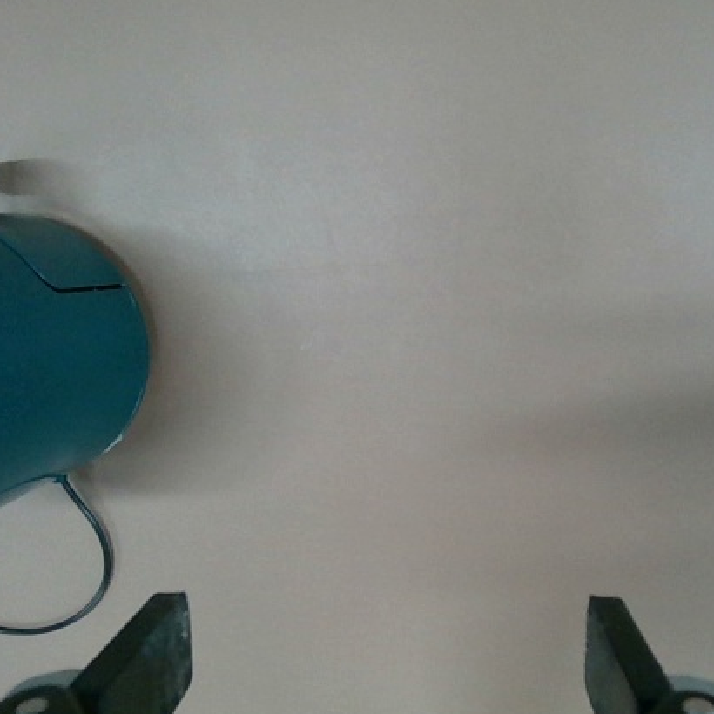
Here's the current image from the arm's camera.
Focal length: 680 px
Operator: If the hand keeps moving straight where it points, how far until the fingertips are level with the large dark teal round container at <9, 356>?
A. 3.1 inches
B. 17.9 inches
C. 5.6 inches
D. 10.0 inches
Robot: D
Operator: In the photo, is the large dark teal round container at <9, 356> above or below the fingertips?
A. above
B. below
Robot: A
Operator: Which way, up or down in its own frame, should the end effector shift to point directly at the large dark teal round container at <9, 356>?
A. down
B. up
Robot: B
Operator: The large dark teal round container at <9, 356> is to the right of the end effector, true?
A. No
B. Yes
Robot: A
